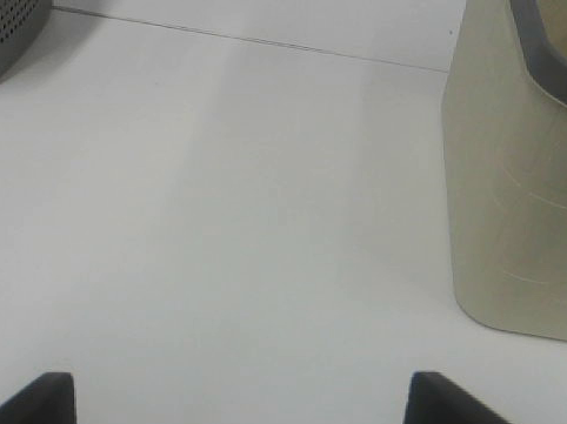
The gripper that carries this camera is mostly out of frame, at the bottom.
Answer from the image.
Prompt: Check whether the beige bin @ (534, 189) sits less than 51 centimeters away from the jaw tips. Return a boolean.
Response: True

